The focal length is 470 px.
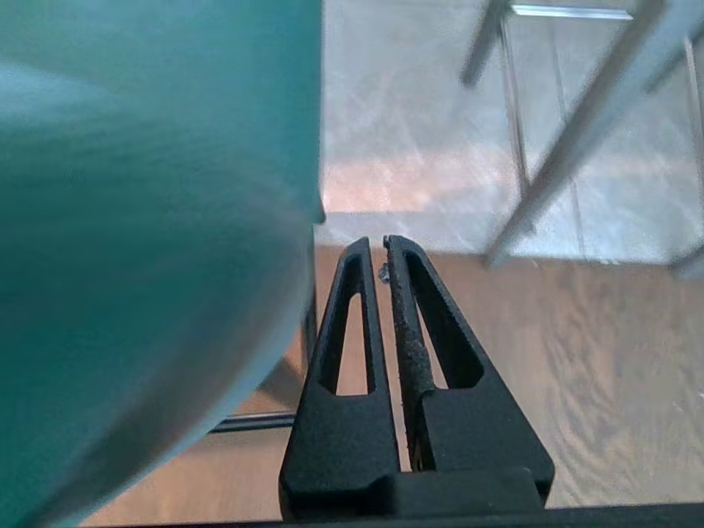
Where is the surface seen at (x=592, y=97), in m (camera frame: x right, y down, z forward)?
(0.256, -0.177, 0.505)

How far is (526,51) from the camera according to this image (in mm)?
1072

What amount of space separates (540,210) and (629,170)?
0.42m

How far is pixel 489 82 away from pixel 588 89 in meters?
0.57

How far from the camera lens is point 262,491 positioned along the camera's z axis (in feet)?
2.38

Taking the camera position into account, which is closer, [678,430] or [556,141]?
[556,141]

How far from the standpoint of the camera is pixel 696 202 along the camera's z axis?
3.090 ft

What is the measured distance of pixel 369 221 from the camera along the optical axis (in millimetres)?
899

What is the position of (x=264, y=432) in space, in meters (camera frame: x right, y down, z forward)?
(-0.142, 0.271, 0.758)

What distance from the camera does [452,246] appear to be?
884mm

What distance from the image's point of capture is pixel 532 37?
1.09 m

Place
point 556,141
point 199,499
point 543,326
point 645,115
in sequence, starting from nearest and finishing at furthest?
point 556,141, point 199,499, point 543,326, point 645,115

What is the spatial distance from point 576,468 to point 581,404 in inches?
4.02

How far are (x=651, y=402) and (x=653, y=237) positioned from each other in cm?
31.6

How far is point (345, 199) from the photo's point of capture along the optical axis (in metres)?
0.92

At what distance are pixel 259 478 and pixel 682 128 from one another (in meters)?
1.09

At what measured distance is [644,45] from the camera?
42.6cm

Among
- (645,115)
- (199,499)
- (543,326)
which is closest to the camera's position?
(199,499)

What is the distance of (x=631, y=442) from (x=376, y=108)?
77.5 cm

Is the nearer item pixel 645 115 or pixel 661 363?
pixel 661 363

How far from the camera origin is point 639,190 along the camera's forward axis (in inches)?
37.36

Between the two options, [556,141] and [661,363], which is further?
[661,363]

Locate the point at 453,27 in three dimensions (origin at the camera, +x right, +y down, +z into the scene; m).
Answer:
(0.235, -0.549, 1.096)
